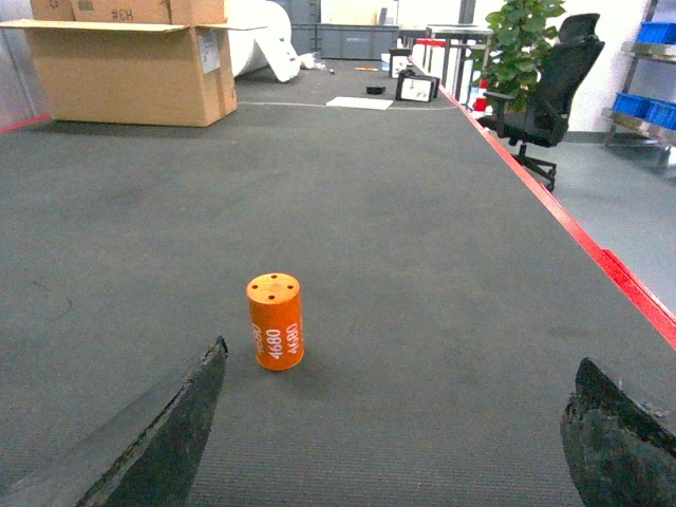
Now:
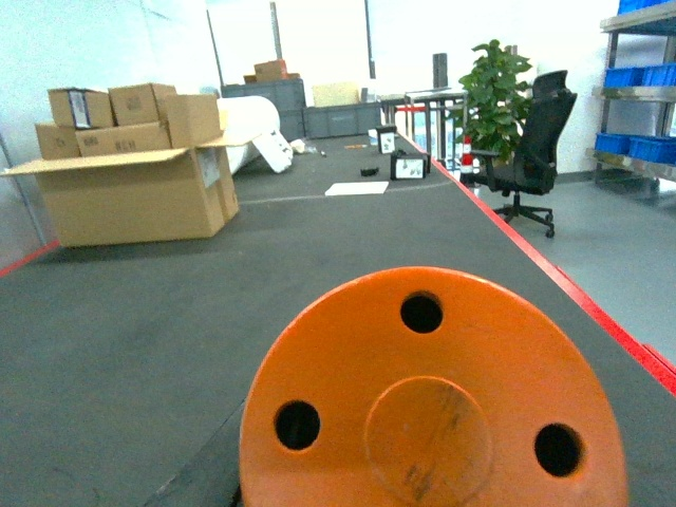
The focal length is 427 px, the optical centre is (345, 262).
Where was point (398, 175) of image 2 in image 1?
[404, 96]
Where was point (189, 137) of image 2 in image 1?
[190, 16]
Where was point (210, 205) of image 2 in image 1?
[207, 93]
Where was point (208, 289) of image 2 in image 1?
[196, 167]
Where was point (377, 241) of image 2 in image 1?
[370, 147]
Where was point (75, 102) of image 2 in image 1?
out of view
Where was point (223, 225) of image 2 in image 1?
[219, 118]
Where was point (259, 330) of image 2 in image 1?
[240, 202]
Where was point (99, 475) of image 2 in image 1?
[74, 290]
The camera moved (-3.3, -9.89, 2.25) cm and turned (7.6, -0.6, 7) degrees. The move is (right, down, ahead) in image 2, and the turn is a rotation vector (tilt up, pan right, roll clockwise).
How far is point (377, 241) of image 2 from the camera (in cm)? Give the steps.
Match in image 1: (370, 147)
Lens distortion: small
Without the rotation = (370, 147) rotated by (-7.6, 0.6, -7) degrees = (363, 203)
Shift in y = 203 − 241 = -38 px
Pixels from centre = 203 − 262 = -59 px
Depth = (focal length × move down − pixels from centre × move ahead) ÷ shift = (427 × (-9.89) − (-59) × 2.25) ÷ (-38) = (-4223.03 − (-132.75)) ÷ (-38) = -4090.28 ÷ (-38) = 107.6 cm
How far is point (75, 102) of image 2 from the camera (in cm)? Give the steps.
Match in image 1: out of view, so can't triangulate
Depth by eye ≈ 111.1 cm
